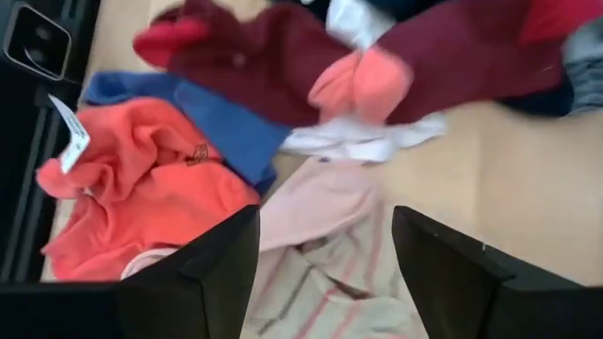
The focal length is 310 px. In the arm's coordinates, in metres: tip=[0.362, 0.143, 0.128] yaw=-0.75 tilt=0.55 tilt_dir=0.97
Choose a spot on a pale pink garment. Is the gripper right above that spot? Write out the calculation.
Pale pink garment: pixel (316, 212)
Where the gripper would land: (330, 223)
Error right in the image: about -0.010 m
Error up in the image: about 0.007 m
Image right, in the arm's axes = (cos(yaw), sin(yaw)) = (cos(-0.75), sin(-0.75)) = (0.732, -0.682)
Image up, in the arm's axes = (-sin(yaw), cos(yaw)) = (0.682, 0.732)
Move = error right * image right + error up * image up = -0.010 * (0.732, -0.682) + 0.007 * (0.682, 0.732) = (-0.003, 0.012) m
Target = tip + move = (0.362, 0.143) + (-0.003, 0.012) = (0.359, 0.155) m
Distance to move = sqrt((-0.003)^2 + 0.012^2) = 0.012 m
Lined up (within 0.02 m)? 0.012 < 0.02, so yes
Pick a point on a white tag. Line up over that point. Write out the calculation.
White tag: pixel (74, 145)
Where the gripper would land: (330, 223)
Error right in the image: about -0.165 m
Error up in the image: about 0.048 m
Image right, in the arm's axes = (cos(yaw), sin(yaw)) = (cos(-0.75), sin(-0.75)) = (0.732, -0.682)
Image up, in the arm's axes = (-sin(yaw), cos(yaw)) = (0.682, 0.732)
Move = error right * image right + error up * image up = -0.165 * (0.732, -0.682) + 0.048 * (0.682, 0.732) = (-0.088, 0.148) m
Target = tip + move = (0.362, 0.143) + (-0.088, 0.148) = (0.274, 0.291) m
Distance to move = sqrt((-0.088)^2 + 0.148^2) = 0.172 m
Lined up before the move (within 0.02 m)? 0.172 >= 0.02, so no
